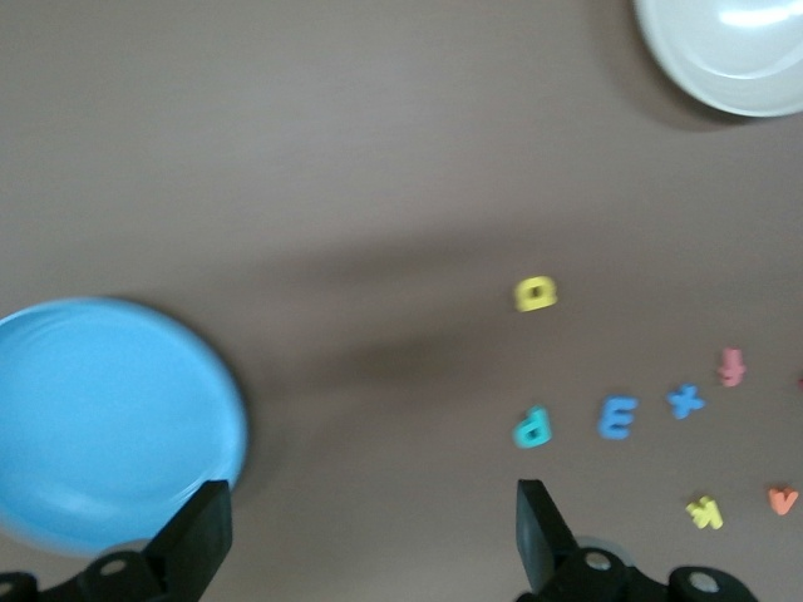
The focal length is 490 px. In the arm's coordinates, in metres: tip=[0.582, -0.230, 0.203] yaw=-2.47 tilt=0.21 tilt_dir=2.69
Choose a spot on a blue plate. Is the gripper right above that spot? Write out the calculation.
Blue plate: at (123, 414)
Spot straight below the gripper: (365, 312)
Error right in the picture ≈ -0.184 m
Error up in the picture ≈ -0.069 m
Picture right, in the arm's axes = (cos(yaw), sin(yaw)) = (cos(-2.47), sin(-2.47)) = (-0.783, -0.622)
Picture up, in the arm's axes = (-sin(yaw), cos(yaw)) = (0.622, -0.783)
Move = error right × picture right + error up × picture up = -0.184 × (-0.783, -0.622) + (-0.069) × (0.622, -0.783) = (0.101, 0.168) m
Goal = tip + move = (0.582, -0.230) + (0.101, 0.168) = (0.683, -0.062) m
Distance to move = √(0.101² + 0.168²) = 0.196 m
Lined up (within 0.02 m)? 0.196 ≥ 0.02, so no
